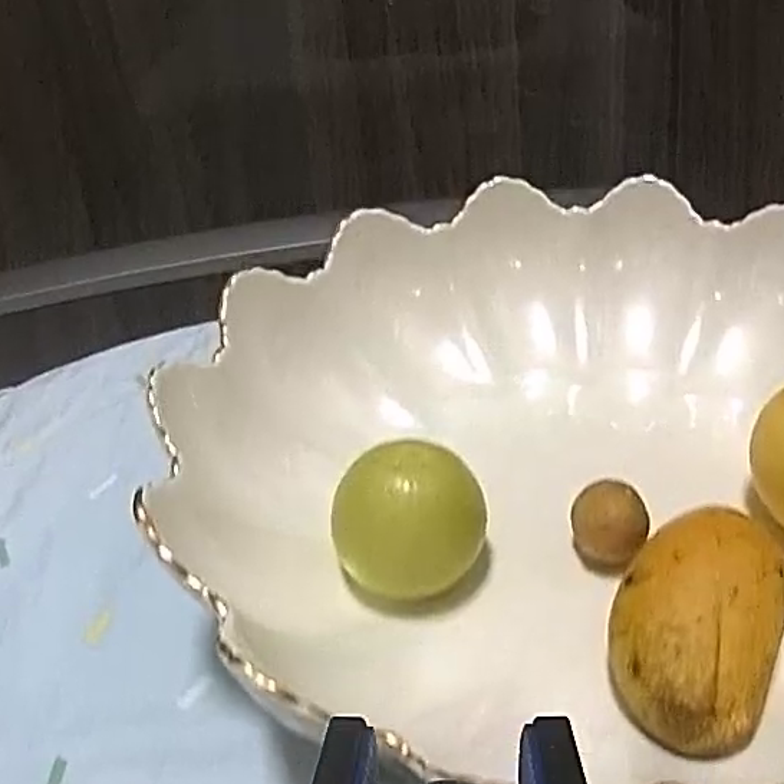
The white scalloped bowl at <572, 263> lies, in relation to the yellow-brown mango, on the left side of it in the image.
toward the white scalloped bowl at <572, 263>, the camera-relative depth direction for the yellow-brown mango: farther
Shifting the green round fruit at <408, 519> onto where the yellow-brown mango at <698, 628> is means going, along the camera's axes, 8 centimetres to the right, 3 centimetres down and 3 centimetres back.
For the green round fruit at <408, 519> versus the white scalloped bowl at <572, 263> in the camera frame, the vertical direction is down.
